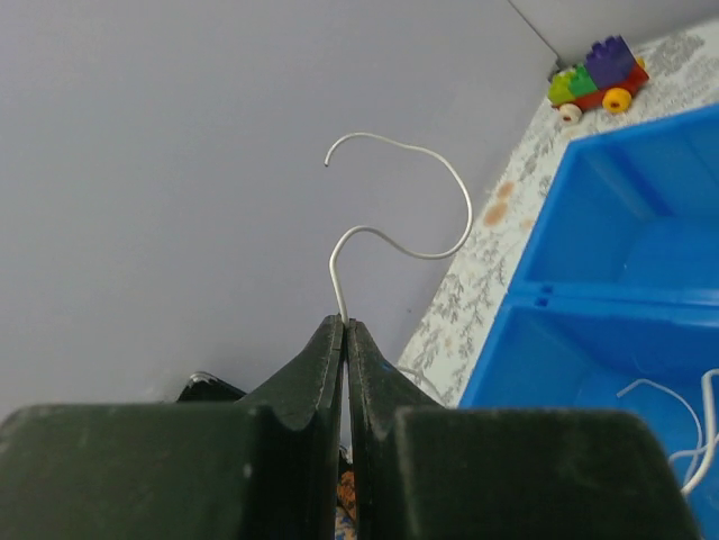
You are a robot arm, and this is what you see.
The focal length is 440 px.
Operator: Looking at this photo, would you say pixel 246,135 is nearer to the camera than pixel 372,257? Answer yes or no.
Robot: Yes
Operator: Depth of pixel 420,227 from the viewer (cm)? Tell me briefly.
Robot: Looks like 62.3 centimetres.
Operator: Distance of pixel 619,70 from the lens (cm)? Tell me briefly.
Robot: Looks like 49.3 centimetres.
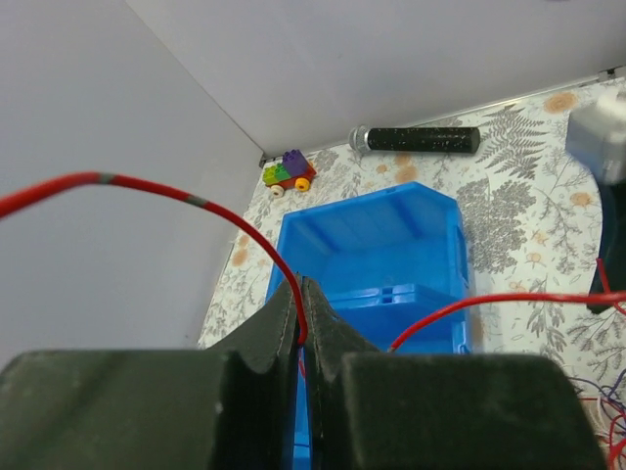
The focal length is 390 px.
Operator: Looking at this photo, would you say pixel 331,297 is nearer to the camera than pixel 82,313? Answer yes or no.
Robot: Yes
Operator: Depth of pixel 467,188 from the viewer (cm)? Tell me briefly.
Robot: Looks like 56.2 centimetres.
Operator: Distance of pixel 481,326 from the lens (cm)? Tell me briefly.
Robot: Looks like 45.1 centimetres.
